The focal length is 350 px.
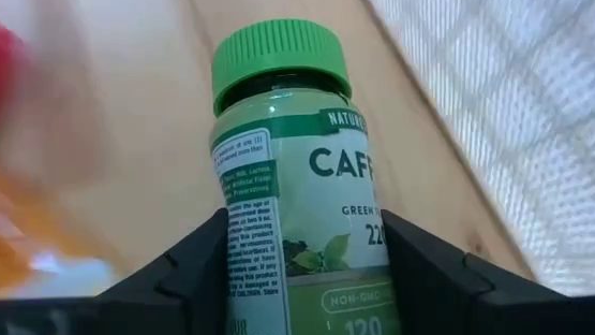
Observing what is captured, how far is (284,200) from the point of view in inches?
3.23

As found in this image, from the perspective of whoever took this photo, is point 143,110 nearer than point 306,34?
No

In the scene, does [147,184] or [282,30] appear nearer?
[282,30]

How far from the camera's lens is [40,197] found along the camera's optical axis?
13.1cm

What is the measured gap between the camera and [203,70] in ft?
0.519

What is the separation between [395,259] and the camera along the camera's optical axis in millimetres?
88

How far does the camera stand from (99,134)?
0.467 feet

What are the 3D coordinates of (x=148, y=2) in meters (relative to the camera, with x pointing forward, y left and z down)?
(0.167, 0.073, -0.081)

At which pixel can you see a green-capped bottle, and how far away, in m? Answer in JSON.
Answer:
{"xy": [297, 203], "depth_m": 0.082}

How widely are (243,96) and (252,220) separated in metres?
0.037

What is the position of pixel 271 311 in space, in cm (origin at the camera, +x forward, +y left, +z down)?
(7.7, 0.6, 3.2)

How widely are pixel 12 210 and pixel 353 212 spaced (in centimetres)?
13.2

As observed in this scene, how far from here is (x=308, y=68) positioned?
0.096 meters

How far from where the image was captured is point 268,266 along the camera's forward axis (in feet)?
0.259

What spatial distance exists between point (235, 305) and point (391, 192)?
0.293 ft

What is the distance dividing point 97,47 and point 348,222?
0.474ft

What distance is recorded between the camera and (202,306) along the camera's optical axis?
66 millimetres

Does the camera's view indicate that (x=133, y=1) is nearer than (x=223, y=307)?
No
